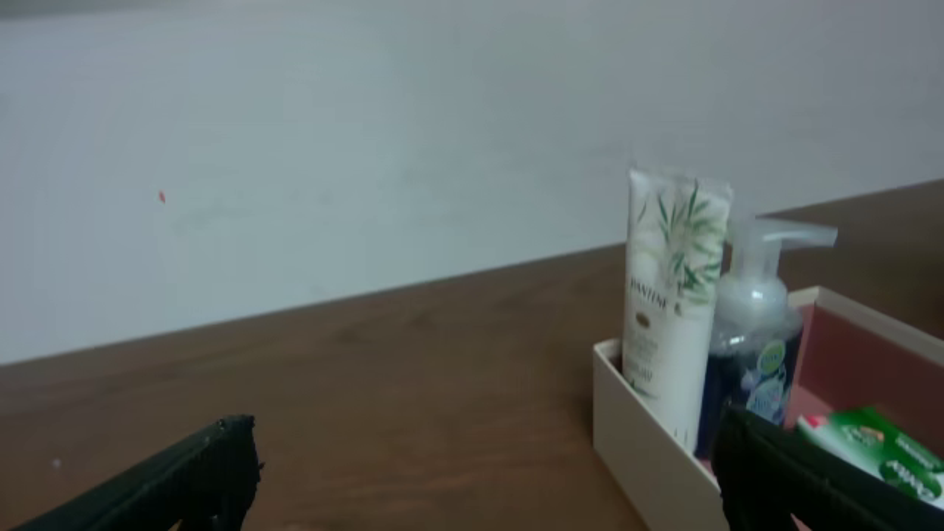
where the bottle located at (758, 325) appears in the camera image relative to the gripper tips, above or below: Above.
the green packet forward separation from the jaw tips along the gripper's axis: 16 cm.
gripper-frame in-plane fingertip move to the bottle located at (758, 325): Right: 18 cm and down: 9 cm.
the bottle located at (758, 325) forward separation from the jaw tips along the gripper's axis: 18 cm.
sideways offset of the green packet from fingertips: Right: 25 cm.
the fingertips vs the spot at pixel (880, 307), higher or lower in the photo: Lower.
